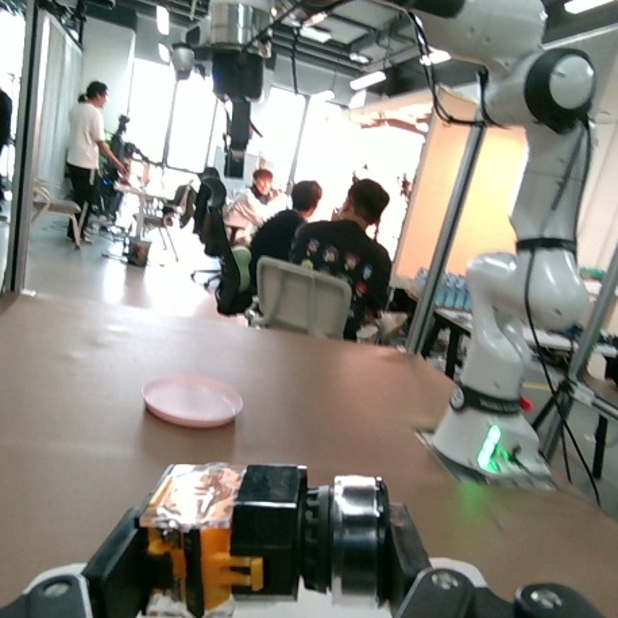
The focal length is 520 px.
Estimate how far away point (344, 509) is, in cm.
14.1
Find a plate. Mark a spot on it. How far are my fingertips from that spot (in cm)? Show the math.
Where the fingertips would meet: at (268, 527), depth ≈ 16.4 cm
Plate: at (193, 401), depth ≈ 98.5 cm
Ahead = object depth - fingertip depth = 98.5 - 16.4 = 82.1 cm
Right of the fingertips ≈ -19.2 cm
Down from the fingertips ≈ 7.3 cm
Distance = √(ahead² + right² + down²) = √(82.1² + (-19.2)² + 7.3²) = 84.6 cm
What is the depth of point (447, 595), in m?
0.106
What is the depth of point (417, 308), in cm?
177.7
